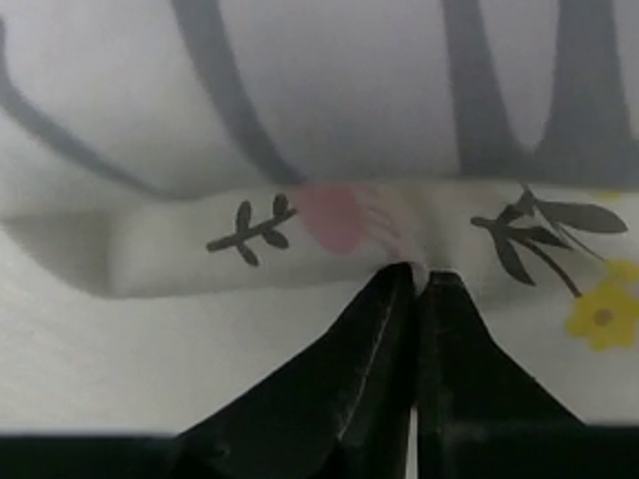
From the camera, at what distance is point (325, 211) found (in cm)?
13.9

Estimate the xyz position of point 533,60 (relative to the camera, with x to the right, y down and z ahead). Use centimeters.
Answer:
(2.9, -2.4, 11.5)

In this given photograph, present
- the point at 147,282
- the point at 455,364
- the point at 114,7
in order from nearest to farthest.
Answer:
the point at 455,364, the point at 114,7, the point at 147,282

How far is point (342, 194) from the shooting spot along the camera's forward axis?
13.6 centimetres

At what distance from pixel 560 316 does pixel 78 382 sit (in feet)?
0.274

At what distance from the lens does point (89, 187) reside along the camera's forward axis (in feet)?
0.439

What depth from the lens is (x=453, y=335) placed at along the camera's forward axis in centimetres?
10.8

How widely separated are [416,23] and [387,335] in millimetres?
42

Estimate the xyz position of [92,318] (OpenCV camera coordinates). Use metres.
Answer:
(-0.037, 0.013, 0.152)

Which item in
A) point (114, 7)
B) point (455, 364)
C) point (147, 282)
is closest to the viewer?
point (455, 364)

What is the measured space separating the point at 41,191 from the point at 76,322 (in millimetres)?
26

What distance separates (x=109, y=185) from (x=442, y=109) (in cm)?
5.0

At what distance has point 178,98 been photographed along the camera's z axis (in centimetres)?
12.2

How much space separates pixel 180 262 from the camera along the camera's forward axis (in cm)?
14.7

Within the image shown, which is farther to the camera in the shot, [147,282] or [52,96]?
[147,282]

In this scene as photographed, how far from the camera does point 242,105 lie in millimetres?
122

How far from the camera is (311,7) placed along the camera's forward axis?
0.379 ft

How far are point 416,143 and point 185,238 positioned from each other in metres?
0.043

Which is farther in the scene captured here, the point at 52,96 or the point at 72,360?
the point at 72,360

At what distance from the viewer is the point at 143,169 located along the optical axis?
0.128 meters

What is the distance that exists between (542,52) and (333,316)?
60 millimetres

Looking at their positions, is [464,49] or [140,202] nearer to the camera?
[464,49]

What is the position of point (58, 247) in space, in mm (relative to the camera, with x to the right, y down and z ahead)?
(-41, 1, 147)
